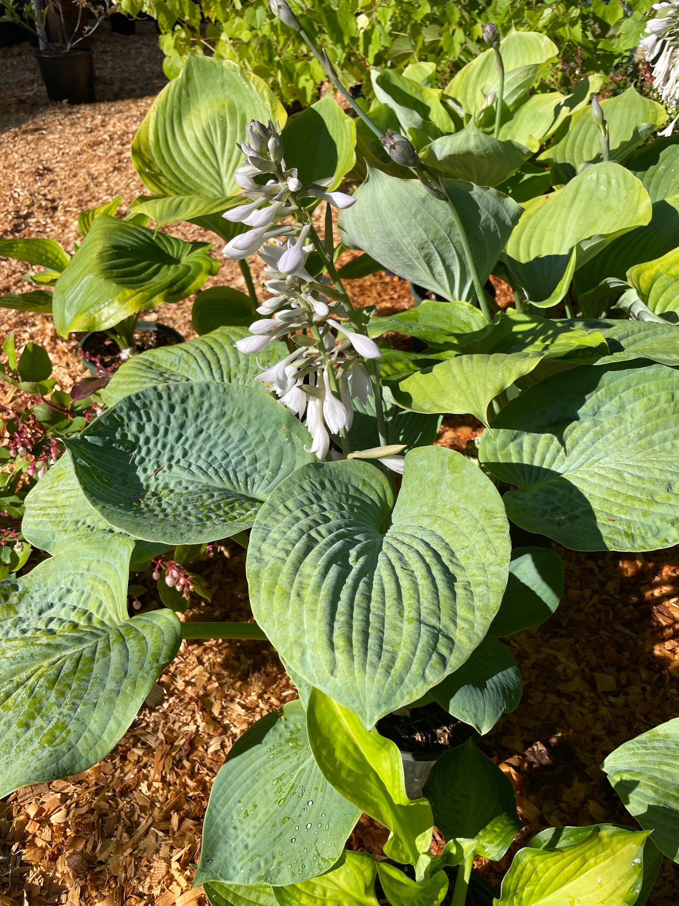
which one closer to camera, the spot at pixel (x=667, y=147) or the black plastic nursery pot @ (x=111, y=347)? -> The spot at pixel (x=667, y=147).
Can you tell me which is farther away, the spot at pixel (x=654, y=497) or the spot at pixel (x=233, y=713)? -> The spot at pixel (x=233, y=713).
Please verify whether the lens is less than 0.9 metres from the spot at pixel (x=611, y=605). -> No.
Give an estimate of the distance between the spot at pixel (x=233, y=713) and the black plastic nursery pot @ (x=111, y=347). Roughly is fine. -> Approx. 0.7 metres.
